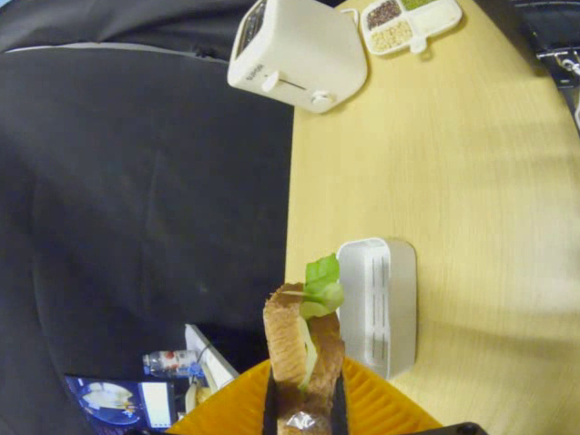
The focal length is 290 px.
I need to know which of point [526, 359] and point [524, 141] is farther from the camera. Answer: point [524, 141]
Camera-to-point [450, 292] range? Answer: around 24.4cm
Is point [466, 352] nearer the camera than point [376, 33], or is it the reverse? Answer: point [466, 352]
I need the actual distance from point [524, 141] to point [450, 292], not the on-screen one. Answer: around 18.3cm
Who's closer to the camera, point [362, 95] or point [527, 169]? Answer: point [527, 169]
Any idea how far point [376, 33] is from point [362, 95]? Answer: around 12.0cm
